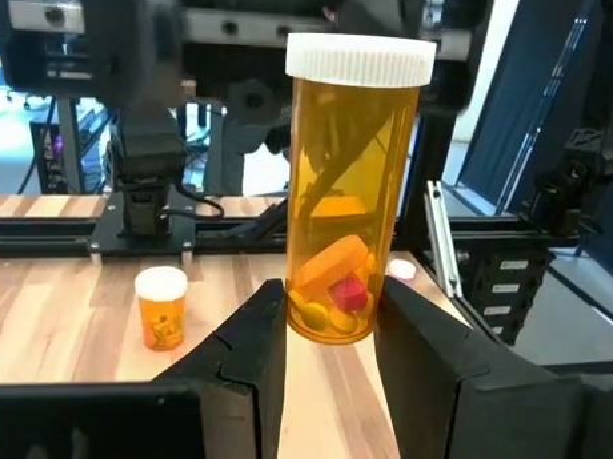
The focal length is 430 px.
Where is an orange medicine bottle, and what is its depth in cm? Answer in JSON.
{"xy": [359, 75], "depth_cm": 7.1}
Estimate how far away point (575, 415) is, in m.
0.04
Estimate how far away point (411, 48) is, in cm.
7.1
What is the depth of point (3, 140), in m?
3.14
